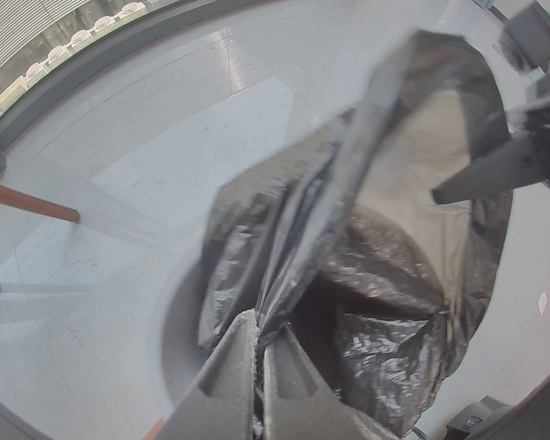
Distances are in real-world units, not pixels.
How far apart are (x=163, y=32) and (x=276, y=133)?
495mm

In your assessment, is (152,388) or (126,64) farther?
(126,64)

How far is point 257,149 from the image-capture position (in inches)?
16.68

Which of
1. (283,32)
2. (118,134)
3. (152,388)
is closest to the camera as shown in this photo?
(152,388)

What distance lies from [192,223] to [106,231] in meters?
0.18

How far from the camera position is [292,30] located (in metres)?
0.53

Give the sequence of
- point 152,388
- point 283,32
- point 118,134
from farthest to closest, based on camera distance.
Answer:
point 283,32 → point 118,134 → point 152,388

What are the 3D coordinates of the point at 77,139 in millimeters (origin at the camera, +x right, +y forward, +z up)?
(-477, 383, 192)

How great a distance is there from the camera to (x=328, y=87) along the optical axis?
48.2 cm

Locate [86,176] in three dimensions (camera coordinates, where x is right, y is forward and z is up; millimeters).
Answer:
(-411, 368, 89)

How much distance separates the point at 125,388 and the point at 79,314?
169 millimetres

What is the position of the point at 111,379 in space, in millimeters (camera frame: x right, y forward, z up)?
(-300, 294, -313)

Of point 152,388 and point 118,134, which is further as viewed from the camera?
point 118,134

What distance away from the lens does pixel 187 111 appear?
42.7 centimetres

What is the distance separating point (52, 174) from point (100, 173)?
6.17 inches

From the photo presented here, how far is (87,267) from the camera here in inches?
13.14

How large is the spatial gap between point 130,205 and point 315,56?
1.949 ft

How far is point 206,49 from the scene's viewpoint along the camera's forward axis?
1.566 ft

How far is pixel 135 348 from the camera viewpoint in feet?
1.04

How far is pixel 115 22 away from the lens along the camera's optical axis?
1.261 ft

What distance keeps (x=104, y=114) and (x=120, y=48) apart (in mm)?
225

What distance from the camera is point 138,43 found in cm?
43.6
